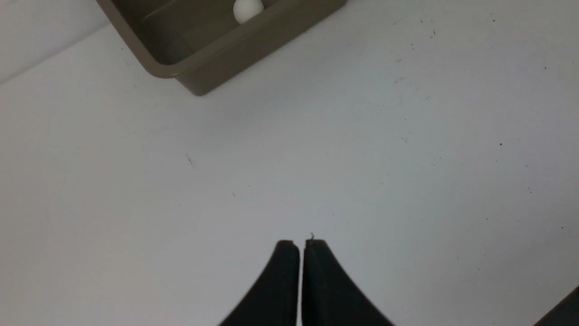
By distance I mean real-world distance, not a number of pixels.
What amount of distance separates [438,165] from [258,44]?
0.803 feet

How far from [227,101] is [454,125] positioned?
0.873ft

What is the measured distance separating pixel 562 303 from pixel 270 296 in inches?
15.53

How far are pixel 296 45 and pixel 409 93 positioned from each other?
15.6cm

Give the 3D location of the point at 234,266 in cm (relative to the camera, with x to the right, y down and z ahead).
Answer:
(-5.7, 10.0, 41.3)

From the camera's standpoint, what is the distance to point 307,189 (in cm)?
44.2

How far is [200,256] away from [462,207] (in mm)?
273

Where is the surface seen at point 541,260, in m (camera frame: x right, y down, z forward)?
(0.239, 0.088, 0.391)

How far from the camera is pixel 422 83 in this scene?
19.16 inches

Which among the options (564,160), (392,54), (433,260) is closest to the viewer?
(433,260)

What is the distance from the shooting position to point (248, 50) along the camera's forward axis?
47.2cm

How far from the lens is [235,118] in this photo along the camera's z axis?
0.488 meters

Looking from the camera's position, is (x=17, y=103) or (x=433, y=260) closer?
(x=433, y=260)

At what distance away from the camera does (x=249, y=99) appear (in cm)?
49.9

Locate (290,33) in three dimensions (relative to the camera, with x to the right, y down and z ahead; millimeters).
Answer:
(0, -167, 508)

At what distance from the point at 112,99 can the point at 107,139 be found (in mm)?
57

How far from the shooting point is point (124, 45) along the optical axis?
0.554 meters

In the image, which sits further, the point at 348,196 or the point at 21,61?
the point at 21,61

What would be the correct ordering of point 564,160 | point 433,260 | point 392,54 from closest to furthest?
point 433,260
point 564,160
point 392,54

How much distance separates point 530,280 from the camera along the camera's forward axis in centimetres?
38.4

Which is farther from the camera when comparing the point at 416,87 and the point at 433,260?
the point at 416,87

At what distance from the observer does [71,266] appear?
429 millimetres

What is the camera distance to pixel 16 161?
0.490m
